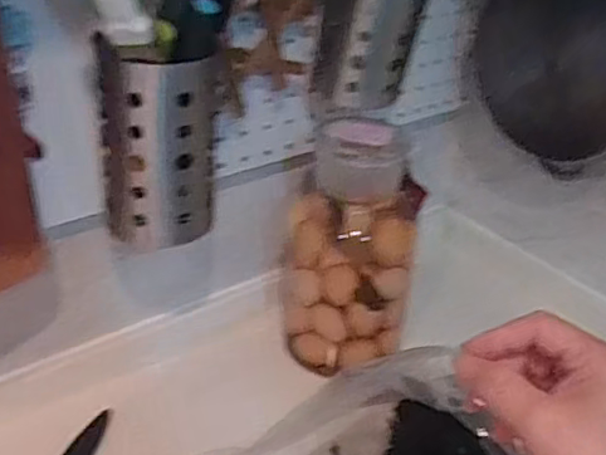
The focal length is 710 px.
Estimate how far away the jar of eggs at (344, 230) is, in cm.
79.4
